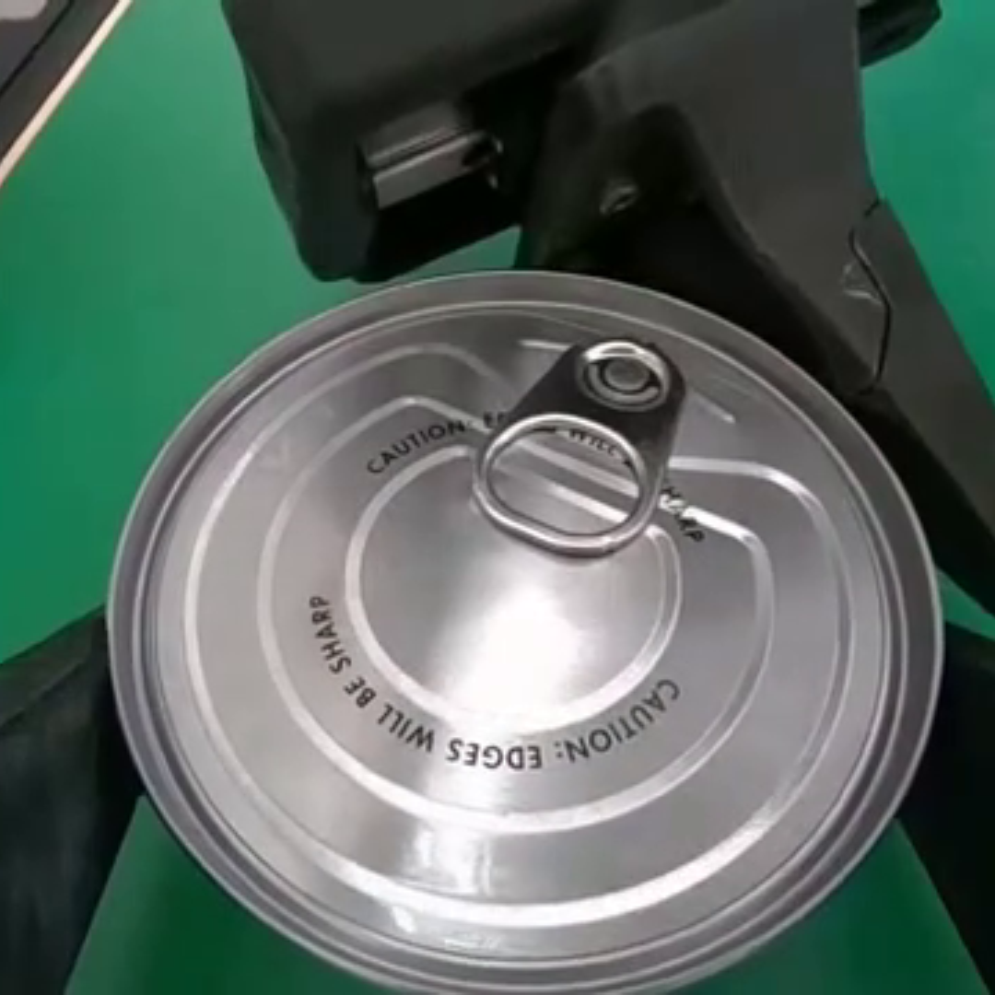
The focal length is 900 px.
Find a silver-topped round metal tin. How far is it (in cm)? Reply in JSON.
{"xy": [529, 650], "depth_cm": 9.5}
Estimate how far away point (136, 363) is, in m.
0.163
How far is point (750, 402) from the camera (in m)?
0.103
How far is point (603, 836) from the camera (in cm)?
8.8
